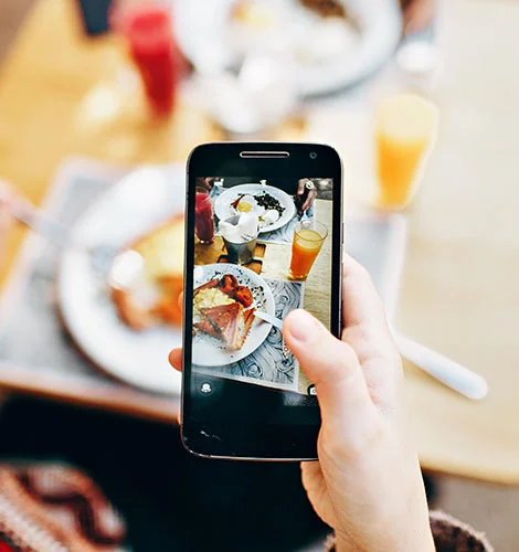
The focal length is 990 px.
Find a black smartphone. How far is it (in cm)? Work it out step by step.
Location: (254, 295)
Edge pixels: (241, 458), (269, 142)
Apparent span = sqrt((269 - 241)^2 + (458 - 142)^2) = 317 px
Physical span ≈ 14.2 cm
Distance = focal length * physical span / apparent span = 990 * 14.2 / 317 = 44.3 cm
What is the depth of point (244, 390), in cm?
44.5
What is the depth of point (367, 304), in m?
0.452
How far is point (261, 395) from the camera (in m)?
0.444
